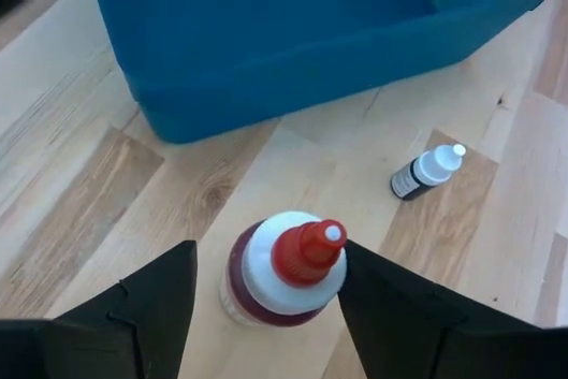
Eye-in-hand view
The white cap @ [426, 171] is, relative to the gripper in this image, on the right.
direction to move the red-capped food coloring bottle @ [282, 272] to reach the white cap @ [426, 171], left or right: right
Looking at the image, the red-capped food coloring bottle @ [282, 272] is positioned relative to the white cap @ [426, 171] in this vertical direction: down.
